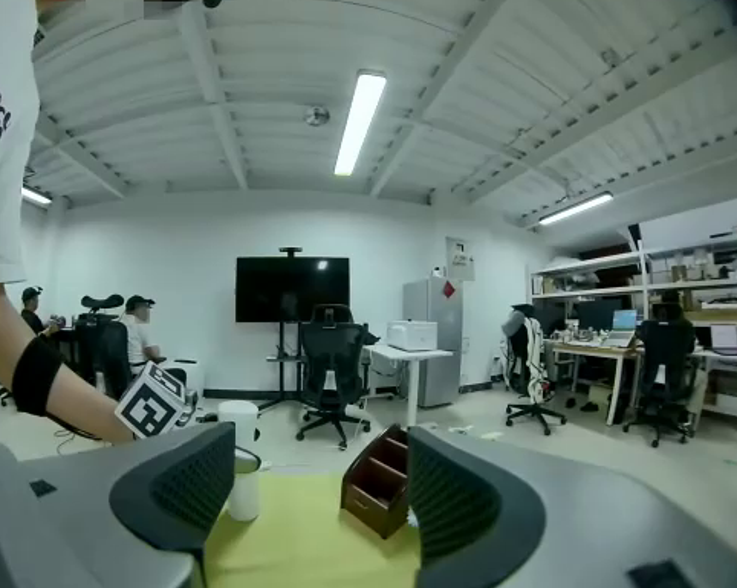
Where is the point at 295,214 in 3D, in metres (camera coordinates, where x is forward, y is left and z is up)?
(2.771, 0.889, 1.026)

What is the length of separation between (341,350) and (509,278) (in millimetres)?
3273

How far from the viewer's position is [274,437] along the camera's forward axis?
64.94 inches

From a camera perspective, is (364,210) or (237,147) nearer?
(237,147)

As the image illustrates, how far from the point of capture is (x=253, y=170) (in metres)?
2.508

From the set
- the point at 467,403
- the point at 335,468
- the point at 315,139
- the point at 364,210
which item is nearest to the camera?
the point at 335,468

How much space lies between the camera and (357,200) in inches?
119.48

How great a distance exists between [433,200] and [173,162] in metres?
3.454

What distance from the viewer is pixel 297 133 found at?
2036 mm

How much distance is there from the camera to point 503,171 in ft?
8.941

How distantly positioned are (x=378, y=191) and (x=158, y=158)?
2.764 m

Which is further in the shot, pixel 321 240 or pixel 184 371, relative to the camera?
pixel 321 240

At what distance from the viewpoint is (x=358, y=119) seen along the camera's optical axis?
4.966 ft

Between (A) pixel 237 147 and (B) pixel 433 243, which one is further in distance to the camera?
(B) pixel 433 243

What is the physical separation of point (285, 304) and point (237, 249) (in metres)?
1.008

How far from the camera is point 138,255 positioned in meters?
2.055

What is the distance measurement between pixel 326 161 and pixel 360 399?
2626 millimetres

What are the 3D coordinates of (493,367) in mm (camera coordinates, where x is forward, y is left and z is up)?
(3373, -1958, -1085)

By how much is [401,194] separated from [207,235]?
2684mm

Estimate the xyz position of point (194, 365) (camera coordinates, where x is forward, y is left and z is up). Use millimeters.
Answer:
(2095, 1966, -813)

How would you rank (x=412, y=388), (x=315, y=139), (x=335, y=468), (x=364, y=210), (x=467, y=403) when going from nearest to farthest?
(x=335, y=468), (x=412, y=388), (x=315, y=139), (x=467, y=403), (x=364, y=210)

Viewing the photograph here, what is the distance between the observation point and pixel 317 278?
2372 mm

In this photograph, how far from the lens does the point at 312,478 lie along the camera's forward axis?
1.232 ft
